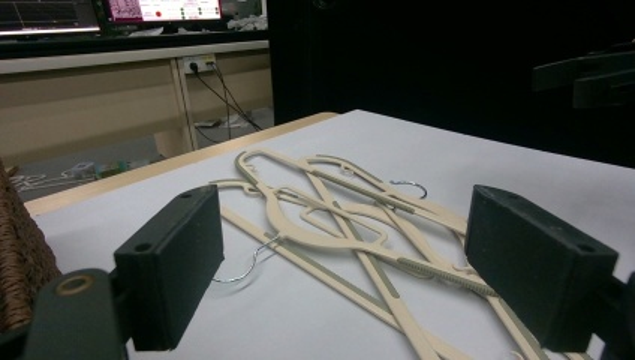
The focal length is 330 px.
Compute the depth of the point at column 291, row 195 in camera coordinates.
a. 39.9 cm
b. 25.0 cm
a
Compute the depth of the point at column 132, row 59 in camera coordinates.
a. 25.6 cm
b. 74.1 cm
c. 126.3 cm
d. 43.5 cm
c
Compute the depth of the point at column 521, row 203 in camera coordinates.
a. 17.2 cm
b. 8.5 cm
b
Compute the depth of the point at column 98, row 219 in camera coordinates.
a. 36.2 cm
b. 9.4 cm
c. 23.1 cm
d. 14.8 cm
a
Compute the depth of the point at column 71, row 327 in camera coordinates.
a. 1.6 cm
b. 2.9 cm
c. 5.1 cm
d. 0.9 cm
c
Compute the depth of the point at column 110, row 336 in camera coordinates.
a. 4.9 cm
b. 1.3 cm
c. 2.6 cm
a
